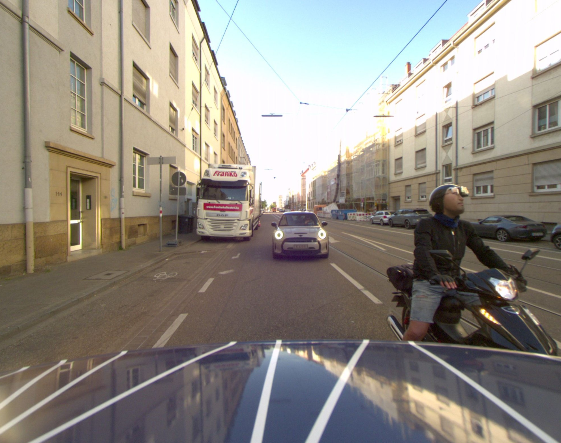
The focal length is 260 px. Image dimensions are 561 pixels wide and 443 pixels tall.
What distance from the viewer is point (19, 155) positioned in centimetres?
536

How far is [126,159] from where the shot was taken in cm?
944

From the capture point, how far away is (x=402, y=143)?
91.2 feet

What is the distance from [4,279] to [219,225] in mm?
6999

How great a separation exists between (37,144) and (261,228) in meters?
16.7

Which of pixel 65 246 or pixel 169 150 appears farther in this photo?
pixel 169 150

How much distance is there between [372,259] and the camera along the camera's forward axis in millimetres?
8281

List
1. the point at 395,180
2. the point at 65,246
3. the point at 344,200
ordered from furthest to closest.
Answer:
the point at 344,200, the point at 395,180, the point at 65,246

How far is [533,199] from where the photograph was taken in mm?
14293

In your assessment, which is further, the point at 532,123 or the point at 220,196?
the point at 532,123

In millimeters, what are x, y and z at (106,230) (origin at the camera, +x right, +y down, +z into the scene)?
(-5639, 293, 8370)

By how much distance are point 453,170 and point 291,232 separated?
62.0 ft

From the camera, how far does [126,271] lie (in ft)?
21.7

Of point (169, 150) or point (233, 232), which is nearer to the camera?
point (233, 232)

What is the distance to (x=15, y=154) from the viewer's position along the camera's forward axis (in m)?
5.29

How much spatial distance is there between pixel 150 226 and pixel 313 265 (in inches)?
308

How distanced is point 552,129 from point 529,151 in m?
1.37

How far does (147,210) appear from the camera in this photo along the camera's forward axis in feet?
36.9

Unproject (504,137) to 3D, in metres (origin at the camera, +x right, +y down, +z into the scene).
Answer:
(13.97, -5.24, 15.90)

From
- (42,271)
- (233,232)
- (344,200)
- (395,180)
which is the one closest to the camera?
(42,271)

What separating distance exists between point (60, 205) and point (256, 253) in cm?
584

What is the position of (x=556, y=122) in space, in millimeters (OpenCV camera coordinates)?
(14538, -5201, 13395)

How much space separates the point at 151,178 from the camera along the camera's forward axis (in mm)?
11546
